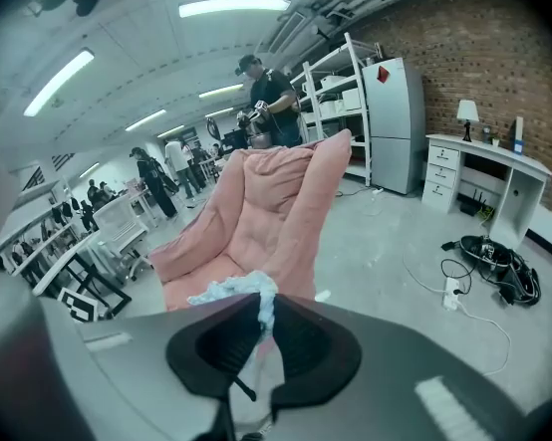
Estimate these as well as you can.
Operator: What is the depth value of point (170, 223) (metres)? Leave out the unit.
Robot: 2.50
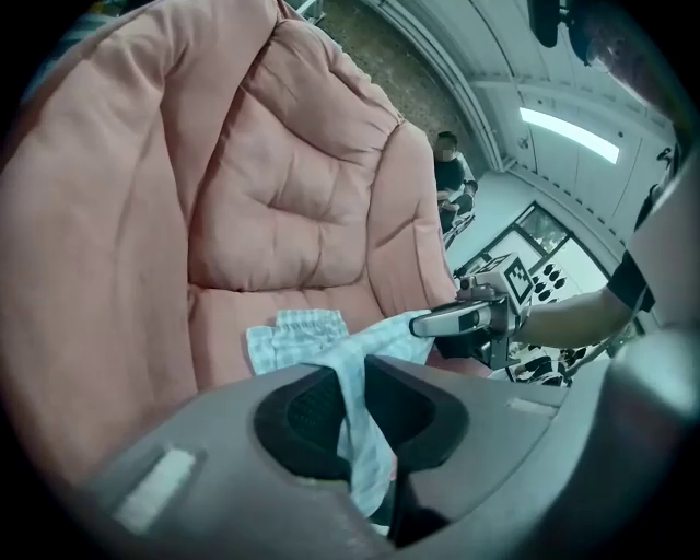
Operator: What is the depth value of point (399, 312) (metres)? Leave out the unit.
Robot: 0.35
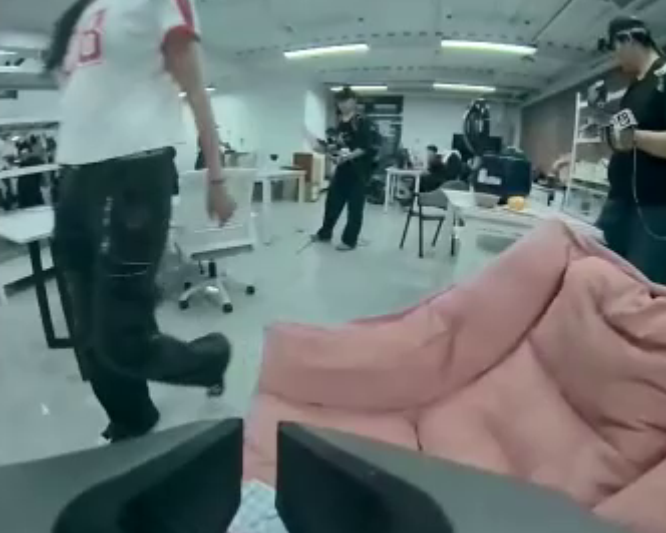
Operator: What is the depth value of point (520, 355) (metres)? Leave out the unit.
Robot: 0.55
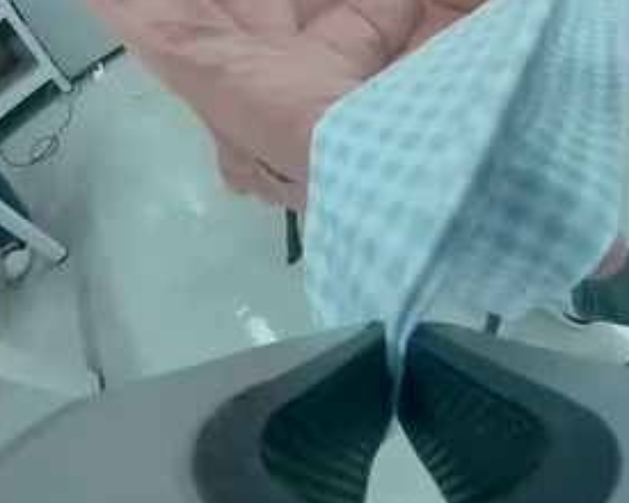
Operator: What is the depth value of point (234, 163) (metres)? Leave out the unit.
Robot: 0.54
